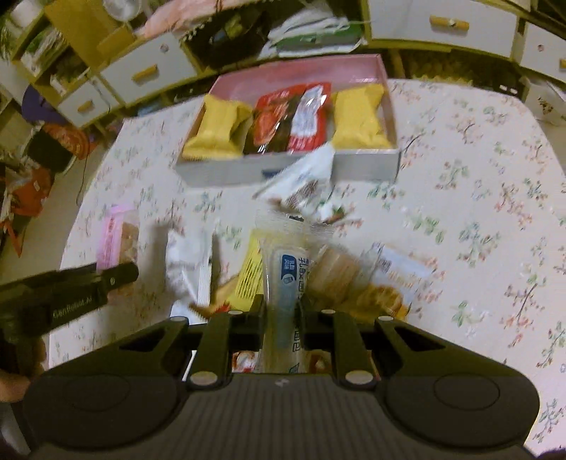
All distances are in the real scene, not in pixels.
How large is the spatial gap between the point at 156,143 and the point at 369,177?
13.80 inches

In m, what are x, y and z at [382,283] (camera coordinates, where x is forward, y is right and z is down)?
(0.200, 0.082, 0.035)

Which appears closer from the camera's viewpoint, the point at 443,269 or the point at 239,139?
the point at 443,269

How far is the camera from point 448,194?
0.747 feet

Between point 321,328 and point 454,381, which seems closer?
point 454,381

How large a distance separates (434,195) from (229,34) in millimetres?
675

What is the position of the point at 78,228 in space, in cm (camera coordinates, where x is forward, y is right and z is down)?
(36.7, -36.2, -2.1)

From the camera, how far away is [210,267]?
0.242m

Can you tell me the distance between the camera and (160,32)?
1.804 feet

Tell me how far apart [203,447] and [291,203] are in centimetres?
19.1

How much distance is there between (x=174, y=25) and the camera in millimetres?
531

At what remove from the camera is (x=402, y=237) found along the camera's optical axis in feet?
0.740

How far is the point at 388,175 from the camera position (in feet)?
0.797

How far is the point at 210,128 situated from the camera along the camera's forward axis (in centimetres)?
29.7

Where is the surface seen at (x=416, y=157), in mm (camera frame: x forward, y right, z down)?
(255, 150, -92)

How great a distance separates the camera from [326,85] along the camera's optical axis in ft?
1.014

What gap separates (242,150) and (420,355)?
1.006ft

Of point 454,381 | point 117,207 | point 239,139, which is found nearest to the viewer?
point 454,381

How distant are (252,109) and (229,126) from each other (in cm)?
7.2

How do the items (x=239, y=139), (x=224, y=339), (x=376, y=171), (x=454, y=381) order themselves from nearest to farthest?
(x=454, y=381) < (x=224, y=339) < (x=376, y=171) < (x=239, y=139)

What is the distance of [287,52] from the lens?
0.592 m

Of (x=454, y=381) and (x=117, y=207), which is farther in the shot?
(x=117, y=207)

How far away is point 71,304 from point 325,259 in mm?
192
